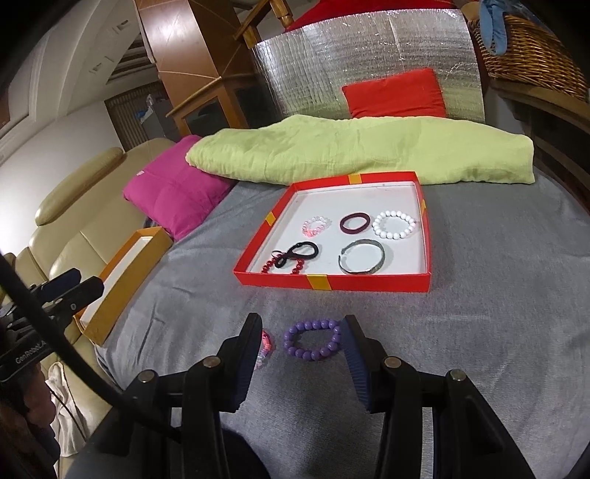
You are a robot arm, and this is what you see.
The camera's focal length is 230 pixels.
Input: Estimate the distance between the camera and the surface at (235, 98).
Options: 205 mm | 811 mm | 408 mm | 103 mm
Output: 811 mm
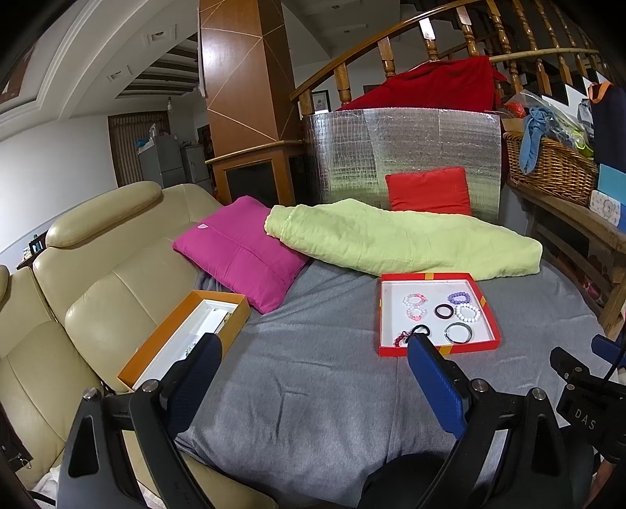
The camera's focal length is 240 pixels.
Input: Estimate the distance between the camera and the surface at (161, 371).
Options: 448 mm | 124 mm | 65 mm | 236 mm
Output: 448 mm
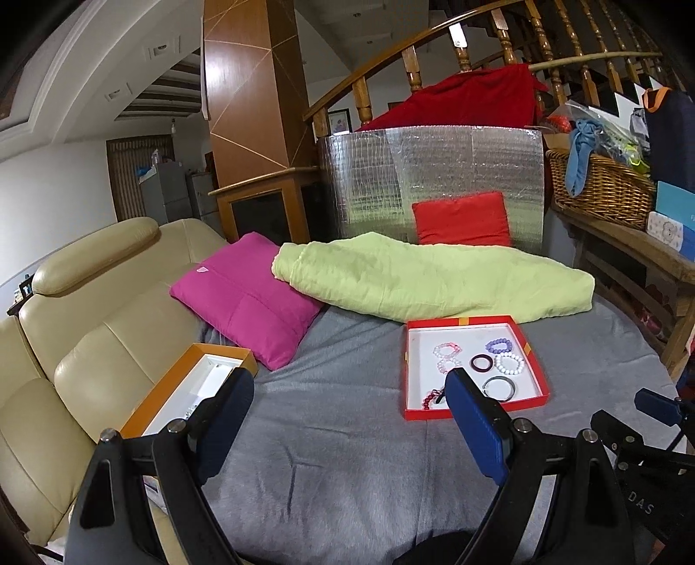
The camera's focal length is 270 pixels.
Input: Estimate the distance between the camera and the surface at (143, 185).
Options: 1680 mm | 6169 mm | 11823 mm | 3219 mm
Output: 3219 mm
